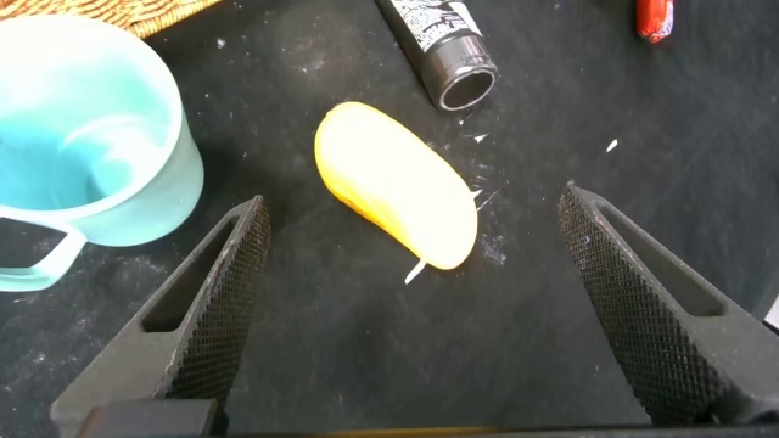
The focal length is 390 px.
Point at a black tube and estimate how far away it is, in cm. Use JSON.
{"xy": [441, 49], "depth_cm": 26.3}
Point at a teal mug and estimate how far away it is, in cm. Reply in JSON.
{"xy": [84, 145], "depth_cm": 21.0}
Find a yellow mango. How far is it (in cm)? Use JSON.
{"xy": [396, 200], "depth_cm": 22.3}
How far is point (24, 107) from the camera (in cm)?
16.6
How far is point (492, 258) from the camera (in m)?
0.278
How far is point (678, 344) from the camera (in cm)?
7.4
